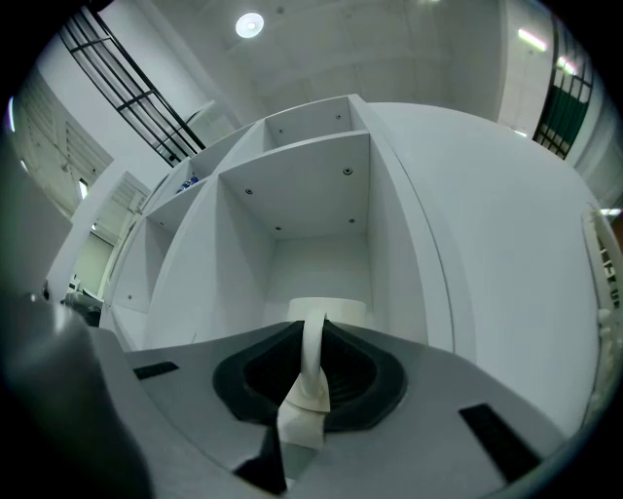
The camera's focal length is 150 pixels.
* **depth to pixel (222,326):** 0.212 metres
* **pixel (353,292) depth (from camera):** 0.297 metres
* **3D distance between pixel (255,197) and pixel (362,153):** 0.210 metres
* **depth excess of pixel (337,113) over pixel (197,254):** 0.148 metres
* **closer to camera (pixel (255,197) vs pixel (362,153)):** Pixel (362,153)
* **estimated depth of pixel (220,148):** 0.447 metres
* **pixel (353,292)–pixel (197,254) distance:** 0.295 metres
